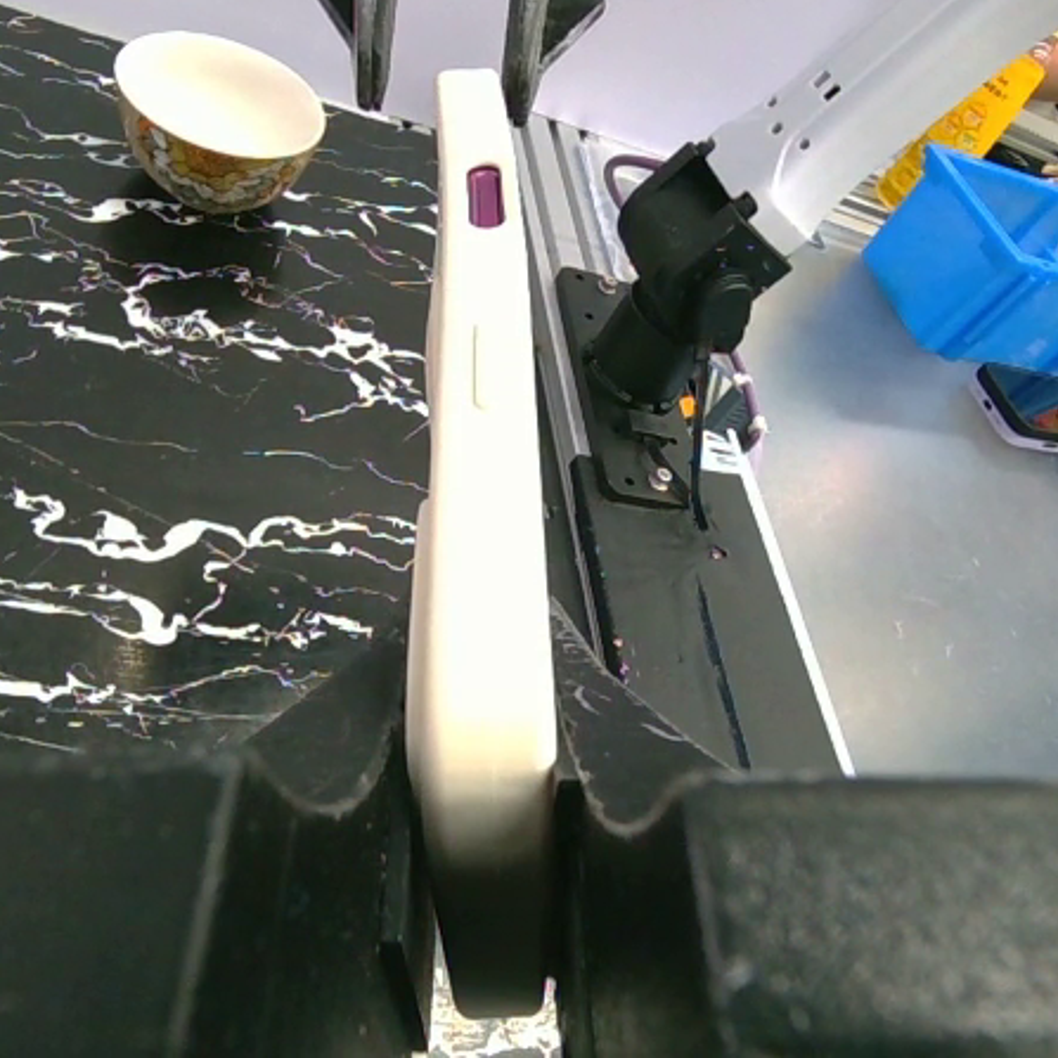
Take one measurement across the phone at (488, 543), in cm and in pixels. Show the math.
Actual size ~ 1.3 cm
Edges: (417, 543), (545, 543)
Size in pixels = 545 - 417 = 128 px
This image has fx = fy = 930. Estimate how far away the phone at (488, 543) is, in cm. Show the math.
Depth = focal length * actual size / size in pixels = 930 * 1.3 / 128 = 9.4 cm
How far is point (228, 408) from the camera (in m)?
0.464
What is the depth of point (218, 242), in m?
0.536
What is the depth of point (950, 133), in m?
0.918
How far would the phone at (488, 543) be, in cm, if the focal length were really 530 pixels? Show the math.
Depth = focal length * actual size / size in pixels = 530 * 1.3 / 128 = 5.4 cm
